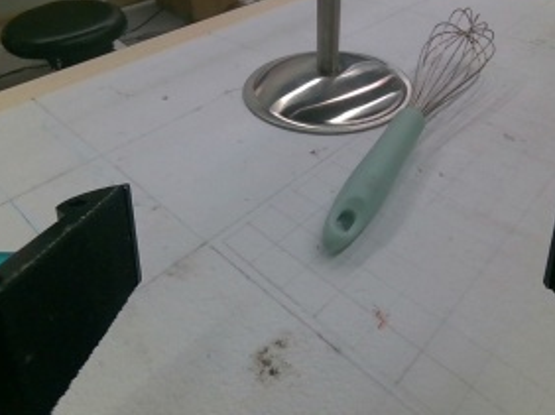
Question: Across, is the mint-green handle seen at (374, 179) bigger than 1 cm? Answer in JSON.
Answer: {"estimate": true}

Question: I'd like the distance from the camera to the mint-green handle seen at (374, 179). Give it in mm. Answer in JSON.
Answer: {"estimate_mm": 255}

